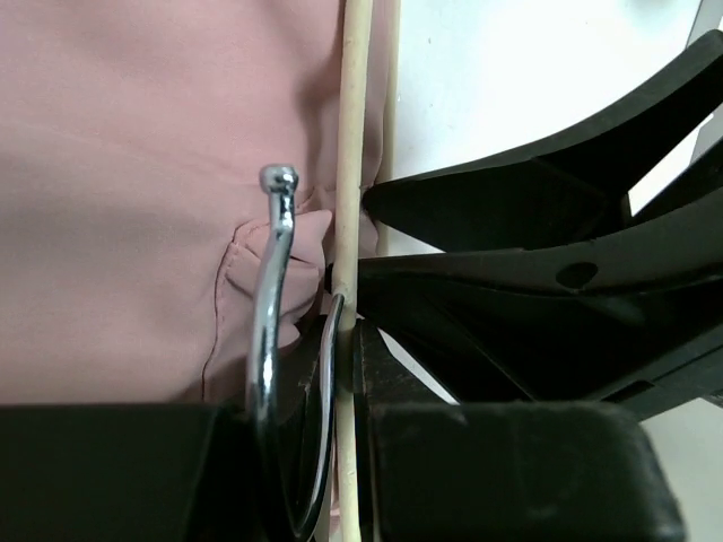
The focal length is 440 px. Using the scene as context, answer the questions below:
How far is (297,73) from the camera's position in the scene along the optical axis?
0.124 m

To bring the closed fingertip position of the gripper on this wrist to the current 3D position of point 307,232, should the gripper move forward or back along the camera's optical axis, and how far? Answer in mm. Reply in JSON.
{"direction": "back", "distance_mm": 21}

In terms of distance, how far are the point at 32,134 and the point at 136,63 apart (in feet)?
0.086

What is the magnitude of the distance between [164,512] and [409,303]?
104 millimetres

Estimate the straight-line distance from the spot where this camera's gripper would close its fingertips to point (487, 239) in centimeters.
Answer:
6.3

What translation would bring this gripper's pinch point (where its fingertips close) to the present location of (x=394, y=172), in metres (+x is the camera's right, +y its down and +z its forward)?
(0.019, -0.062, 0.043)

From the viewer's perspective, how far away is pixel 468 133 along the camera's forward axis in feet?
0.718

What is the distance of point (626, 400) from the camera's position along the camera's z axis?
0.366ft

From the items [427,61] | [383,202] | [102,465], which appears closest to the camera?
[102,465]

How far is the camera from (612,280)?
91 millimetres

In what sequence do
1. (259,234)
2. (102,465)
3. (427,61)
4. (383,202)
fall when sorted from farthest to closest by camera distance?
(427,61), (383,202), (259,234), (102,465)

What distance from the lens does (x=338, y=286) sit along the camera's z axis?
0.129 metres

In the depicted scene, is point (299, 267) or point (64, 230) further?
point (299, 267)

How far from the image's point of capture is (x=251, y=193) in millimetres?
122

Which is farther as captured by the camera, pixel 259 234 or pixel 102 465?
pixel 259 234

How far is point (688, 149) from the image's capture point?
1.454 feet

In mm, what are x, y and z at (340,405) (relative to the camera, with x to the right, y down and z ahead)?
(-7, 37, 128)

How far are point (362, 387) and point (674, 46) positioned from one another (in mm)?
440

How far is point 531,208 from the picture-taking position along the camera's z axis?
6.04 inches

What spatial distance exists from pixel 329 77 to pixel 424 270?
65 millimetres

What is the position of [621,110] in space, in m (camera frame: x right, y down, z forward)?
(0.077, -0.050, 0.131)

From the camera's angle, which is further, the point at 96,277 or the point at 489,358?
the point at 489,358

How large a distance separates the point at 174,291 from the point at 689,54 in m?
0.153

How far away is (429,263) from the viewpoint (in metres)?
0.122

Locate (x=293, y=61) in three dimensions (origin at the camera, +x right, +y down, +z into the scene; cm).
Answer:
(-2.0, -6.0, 12.1)

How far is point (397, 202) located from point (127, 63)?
98 millimetres

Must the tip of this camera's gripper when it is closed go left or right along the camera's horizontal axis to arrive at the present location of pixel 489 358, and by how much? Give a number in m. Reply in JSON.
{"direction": "right", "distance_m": 0.042}
